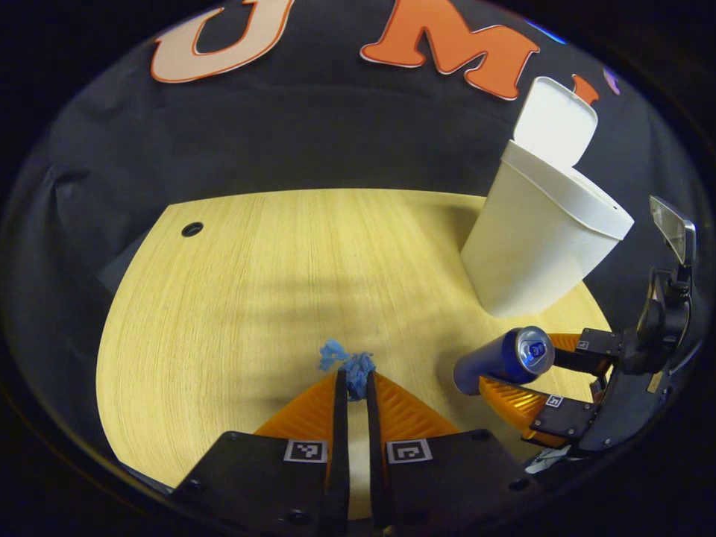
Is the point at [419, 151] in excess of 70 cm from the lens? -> nope
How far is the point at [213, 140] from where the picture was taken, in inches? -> 13.8 in
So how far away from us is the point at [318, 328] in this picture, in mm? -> 282 mm
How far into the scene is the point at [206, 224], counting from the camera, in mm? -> 405 mm
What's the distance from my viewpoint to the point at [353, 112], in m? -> 0.364 m
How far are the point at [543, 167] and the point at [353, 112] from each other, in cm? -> 34.5 cm
